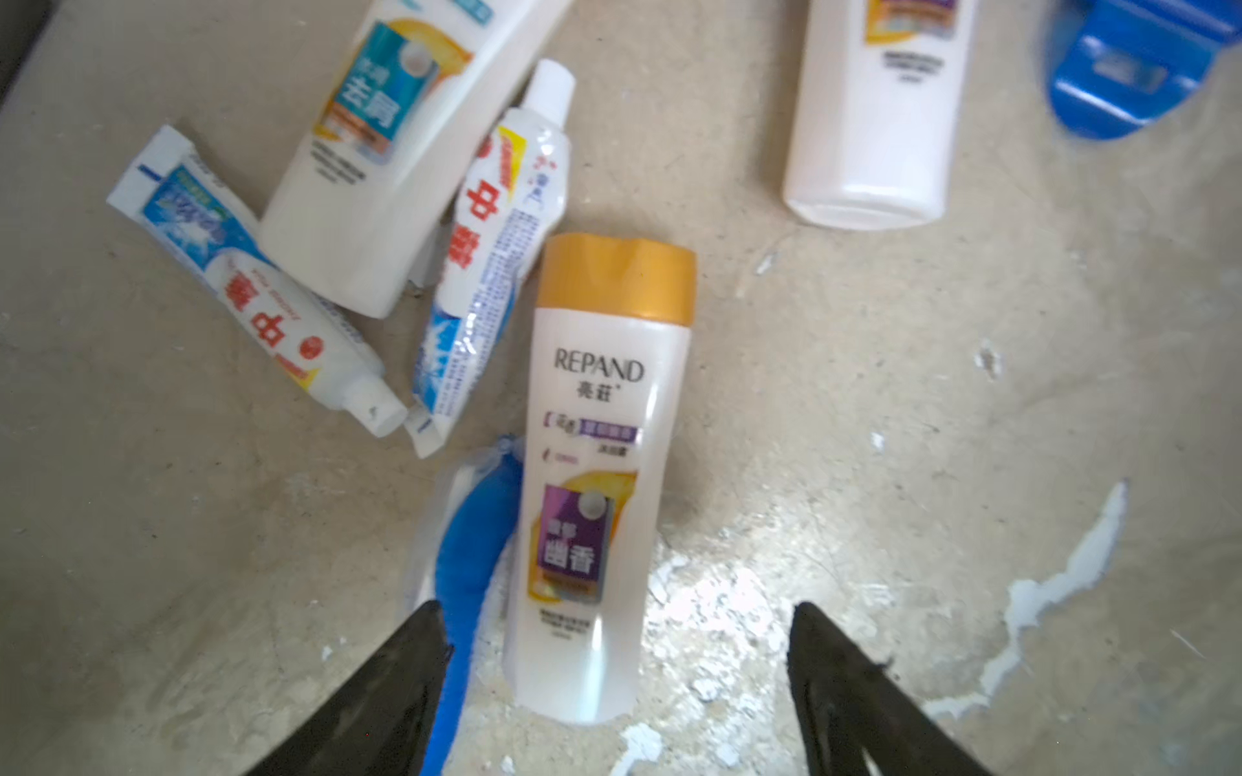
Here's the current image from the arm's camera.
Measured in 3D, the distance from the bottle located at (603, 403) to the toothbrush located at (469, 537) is 0.053 m.
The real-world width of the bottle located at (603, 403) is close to 0.036 m.
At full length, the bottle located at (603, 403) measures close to 0.118 m.
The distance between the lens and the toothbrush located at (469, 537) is 0.121 m.
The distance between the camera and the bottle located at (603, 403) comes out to 0.108 m.
